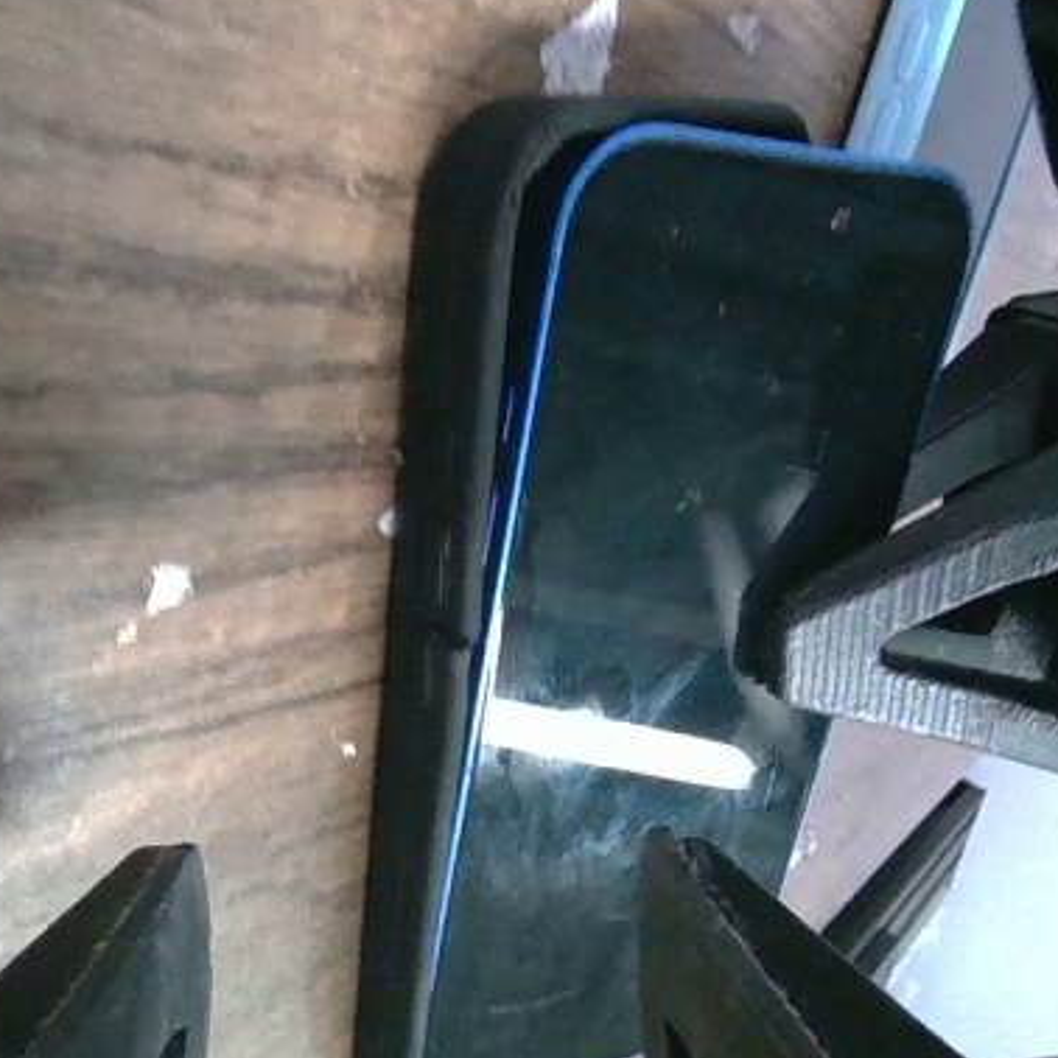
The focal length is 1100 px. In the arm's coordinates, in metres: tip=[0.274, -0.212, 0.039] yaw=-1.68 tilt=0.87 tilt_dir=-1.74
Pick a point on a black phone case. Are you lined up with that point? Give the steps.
Black phone case: at (502, 169)
Spot straight below the gripper: (182, 750)
Error right in the image: about 0.040 m
Error up in the image: about 0.054 m
Image right, in the arm's axes = (cos(yaw), sin(yaw)) = (cos(-1.68), sin(-1.68)) = (-0.109, -0.994)
Image up, in the arm's axes = (-sin(yaw), cos(yaw)) = (0.994, -0.109)
Move = error right * image right + error up * image up = 0.040 * (-0.109, -0.994) + 0.054 * (0.994, -0.109) = (0.049, -0.046) m
Goal = tip + move = (0.274, -0.212) + (0.049, -0.046) = (0.323, -0.258) m
Distance to move = sqrt(0.049^2 + (-0.046)^2) = 0.067 m
Lined up (within 0.02 m)? 0.067 >= 0.02, so no
